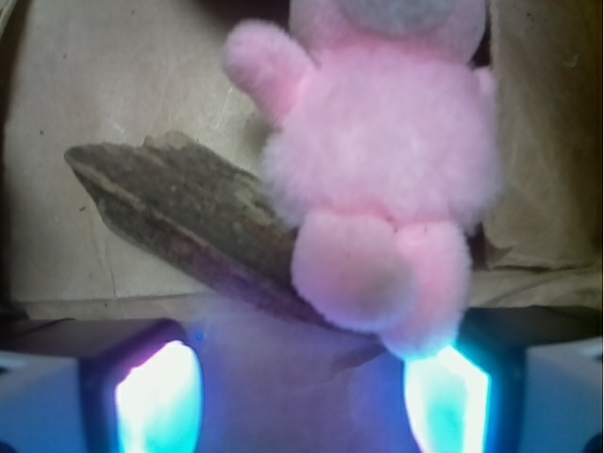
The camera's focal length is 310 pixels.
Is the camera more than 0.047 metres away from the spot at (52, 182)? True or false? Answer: true
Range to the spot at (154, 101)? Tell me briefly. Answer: Looks like 0.067 metres.
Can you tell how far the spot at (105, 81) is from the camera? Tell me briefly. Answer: Somewhere near 0.066 metres.
